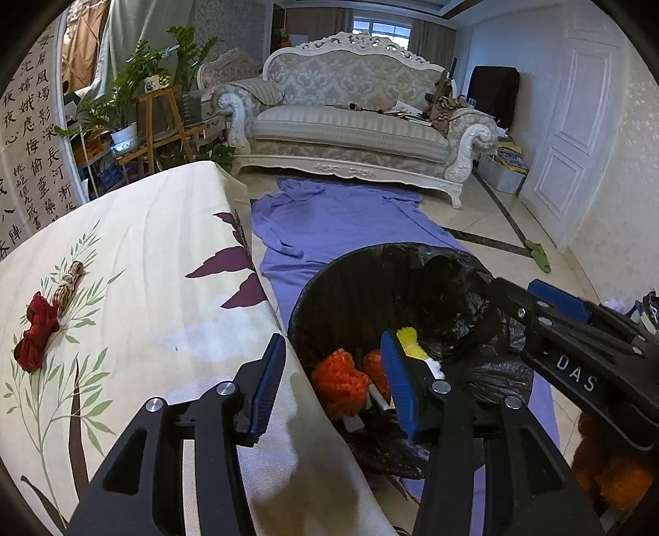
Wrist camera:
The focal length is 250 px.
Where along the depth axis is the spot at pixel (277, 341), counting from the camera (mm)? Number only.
108
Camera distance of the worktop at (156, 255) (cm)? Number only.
18
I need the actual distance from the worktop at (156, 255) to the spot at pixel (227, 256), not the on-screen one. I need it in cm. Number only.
7
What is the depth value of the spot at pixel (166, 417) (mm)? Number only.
57
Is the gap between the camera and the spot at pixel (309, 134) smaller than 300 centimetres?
yes
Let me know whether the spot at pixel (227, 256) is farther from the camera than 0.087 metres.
yes
